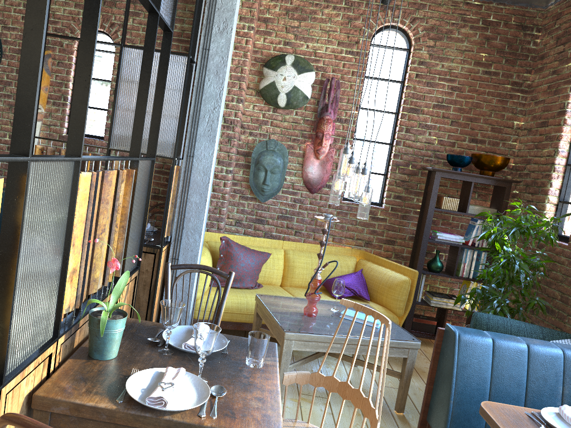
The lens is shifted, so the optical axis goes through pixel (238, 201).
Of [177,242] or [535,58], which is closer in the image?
[177,242]

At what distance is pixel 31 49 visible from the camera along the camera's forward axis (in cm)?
119

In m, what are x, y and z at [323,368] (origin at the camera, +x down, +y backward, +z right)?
(1.28, -3.77, 0.65)

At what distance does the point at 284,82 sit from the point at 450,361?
3048mm

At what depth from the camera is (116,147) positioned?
3204 millimetres

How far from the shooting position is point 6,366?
1.32 meters

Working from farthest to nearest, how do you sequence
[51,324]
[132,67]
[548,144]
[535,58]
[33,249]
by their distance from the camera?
[535,58] → [548,144] → [132,67] → [51,324] → [33,249]

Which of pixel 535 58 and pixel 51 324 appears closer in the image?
pixel 51 324

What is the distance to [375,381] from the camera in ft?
12.1

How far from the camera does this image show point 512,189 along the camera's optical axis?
15.5 feet

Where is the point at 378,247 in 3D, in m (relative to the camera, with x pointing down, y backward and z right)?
(0.46, -4.92, 1.40)

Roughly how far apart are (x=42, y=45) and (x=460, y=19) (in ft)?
15.0

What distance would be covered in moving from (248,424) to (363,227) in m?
3.69

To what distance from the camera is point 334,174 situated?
3470 mm

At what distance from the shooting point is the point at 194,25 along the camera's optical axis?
312 cm

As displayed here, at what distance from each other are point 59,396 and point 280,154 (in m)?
3.64

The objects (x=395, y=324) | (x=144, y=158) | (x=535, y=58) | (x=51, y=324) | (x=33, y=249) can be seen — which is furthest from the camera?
(x=535, y=58)

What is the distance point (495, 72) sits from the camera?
186 inches

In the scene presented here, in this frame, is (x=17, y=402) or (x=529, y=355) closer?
(x=17, y=402)

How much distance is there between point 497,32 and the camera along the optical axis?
468 centimetres

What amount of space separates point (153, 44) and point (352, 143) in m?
3.11

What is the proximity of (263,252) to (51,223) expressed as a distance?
3086 millimetres

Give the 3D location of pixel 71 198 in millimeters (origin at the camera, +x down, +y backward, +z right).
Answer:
(-10, -1569, -536)
